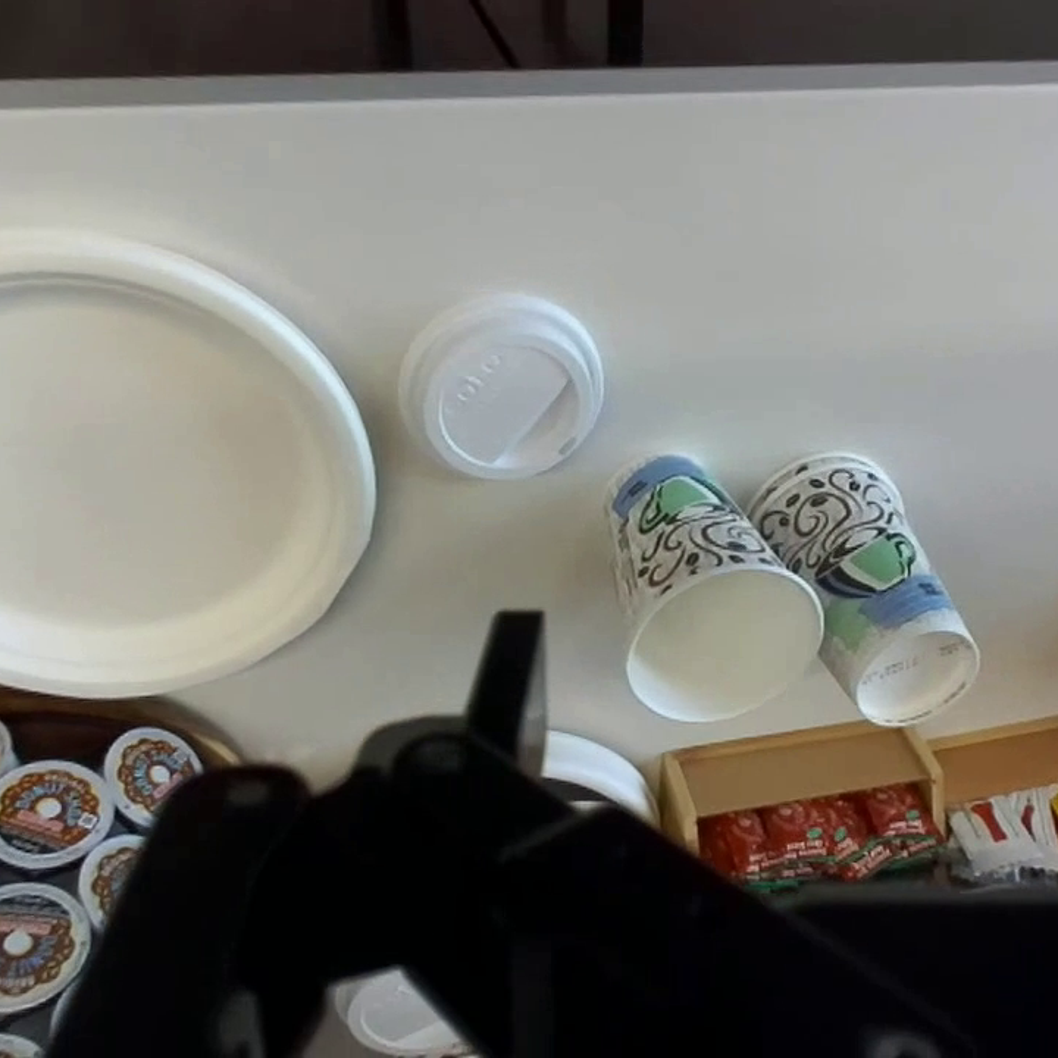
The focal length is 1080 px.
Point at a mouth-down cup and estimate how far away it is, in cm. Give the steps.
Location: (857, 550)
Edge pixels: (801, 460), (928, 714)
Size in the image = sqrt((928 - 801)^2 + (714 - 460)^2) = 284 px
Physical size ≈ 14.0 cm
Depth = focal length * physical size / size in the image = 1080 * 14.0 / 284 = 53.2 cm
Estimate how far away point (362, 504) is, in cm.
48.4
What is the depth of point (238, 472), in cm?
48.1
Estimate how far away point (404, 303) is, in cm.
45.4
